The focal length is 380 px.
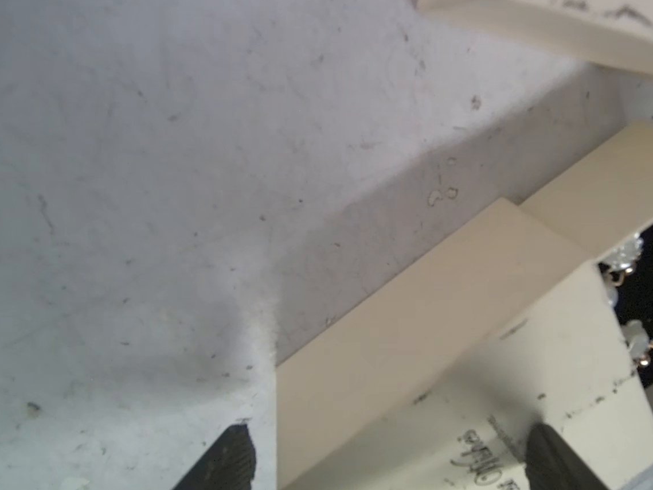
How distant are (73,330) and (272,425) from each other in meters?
0.06

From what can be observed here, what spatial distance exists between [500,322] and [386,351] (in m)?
0.03

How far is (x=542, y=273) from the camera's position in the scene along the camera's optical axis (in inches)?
3.00

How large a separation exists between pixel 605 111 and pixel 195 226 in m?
0.11

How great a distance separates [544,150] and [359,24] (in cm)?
5.7

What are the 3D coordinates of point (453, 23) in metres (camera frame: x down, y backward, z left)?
(-0.044, -0.077, -0.027)

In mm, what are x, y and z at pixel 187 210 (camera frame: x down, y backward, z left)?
(-7, -89, 30)

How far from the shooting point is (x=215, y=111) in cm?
8.1

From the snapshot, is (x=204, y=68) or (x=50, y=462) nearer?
(x=204, y=68)

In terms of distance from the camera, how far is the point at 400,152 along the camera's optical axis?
0.294 feet

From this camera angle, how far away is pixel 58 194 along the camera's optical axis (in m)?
0.08

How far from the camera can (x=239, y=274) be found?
0.10m

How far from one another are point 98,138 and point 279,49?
3.9 cm

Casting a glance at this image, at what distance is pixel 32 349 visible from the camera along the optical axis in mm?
98

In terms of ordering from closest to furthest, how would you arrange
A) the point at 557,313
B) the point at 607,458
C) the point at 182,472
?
1. the point at 557,313
2. the point at 607,458
3. the point at 182,472

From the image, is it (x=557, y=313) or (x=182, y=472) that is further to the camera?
(x=182, y=472)

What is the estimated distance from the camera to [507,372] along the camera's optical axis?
0.259 ft

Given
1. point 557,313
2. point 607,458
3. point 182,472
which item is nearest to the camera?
point 557,313

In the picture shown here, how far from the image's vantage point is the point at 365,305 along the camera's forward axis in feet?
0.34

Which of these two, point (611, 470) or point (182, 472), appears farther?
point (182, 472)

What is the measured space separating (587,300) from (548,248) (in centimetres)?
1.2

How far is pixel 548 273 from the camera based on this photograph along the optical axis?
7.5 cm

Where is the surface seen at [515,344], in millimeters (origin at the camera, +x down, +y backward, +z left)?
(19, -76, -39)
